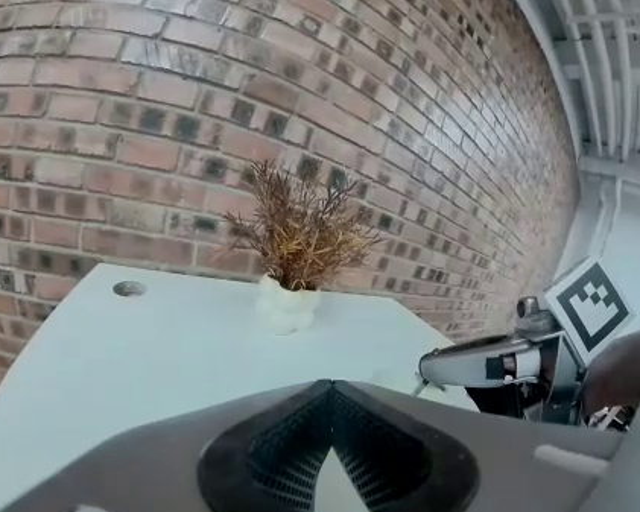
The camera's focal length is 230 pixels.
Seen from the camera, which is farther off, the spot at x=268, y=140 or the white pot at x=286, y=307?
The spot at x=268, y=140.
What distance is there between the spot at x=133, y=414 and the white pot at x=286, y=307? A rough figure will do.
24 cm.
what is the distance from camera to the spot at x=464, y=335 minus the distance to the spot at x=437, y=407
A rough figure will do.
110 cm.
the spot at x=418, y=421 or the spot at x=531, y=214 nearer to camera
The spot at x=418, y=421.
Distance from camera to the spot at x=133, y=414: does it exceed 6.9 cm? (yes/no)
Yes.
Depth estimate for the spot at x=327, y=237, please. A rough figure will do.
31 cm.
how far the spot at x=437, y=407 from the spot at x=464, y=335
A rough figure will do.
142 cm.
